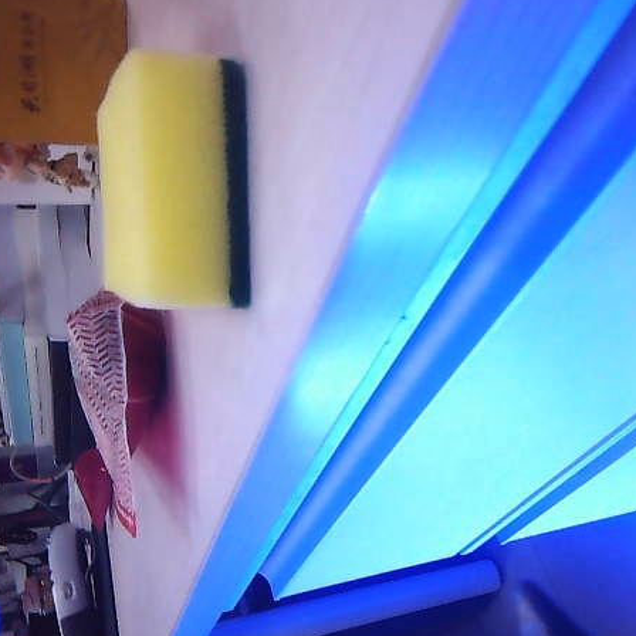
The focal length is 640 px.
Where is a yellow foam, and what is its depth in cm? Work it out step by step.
Location: (162, 110)
Endpoints: (158, 53), (169, 307)
Span in pixels = √((169 - 158)² + (307 - 53)²) = 254 px
Real span ≈ 6.8 cm
Depth = focal length · real span / span in pixels = 640 · 6.8 / 254 = 17.1 cm
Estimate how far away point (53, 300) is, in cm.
67.1
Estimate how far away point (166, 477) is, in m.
0.346
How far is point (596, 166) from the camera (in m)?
0.136
